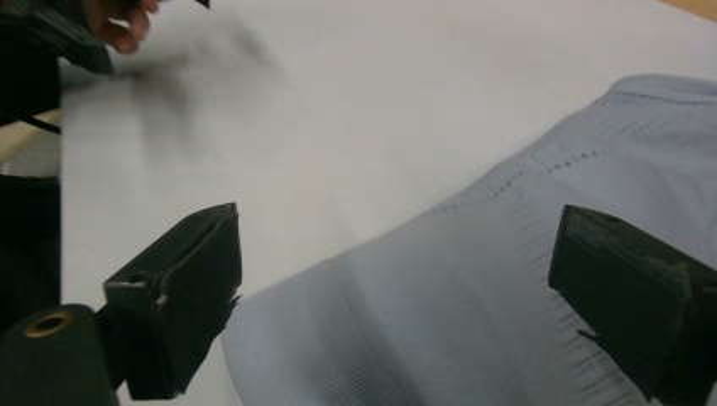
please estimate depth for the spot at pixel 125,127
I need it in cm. 30.4 centimetres
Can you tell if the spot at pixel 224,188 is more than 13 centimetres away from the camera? yes
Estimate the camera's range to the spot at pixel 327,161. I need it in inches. 10.1 inches
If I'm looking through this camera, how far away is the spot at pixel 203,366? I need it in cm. 18.4 centimetres
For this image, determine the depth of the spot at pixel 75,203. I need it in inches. 10.2 inches
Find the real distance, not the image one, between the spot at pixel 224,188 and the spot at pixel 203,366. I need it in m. 0.116 metres
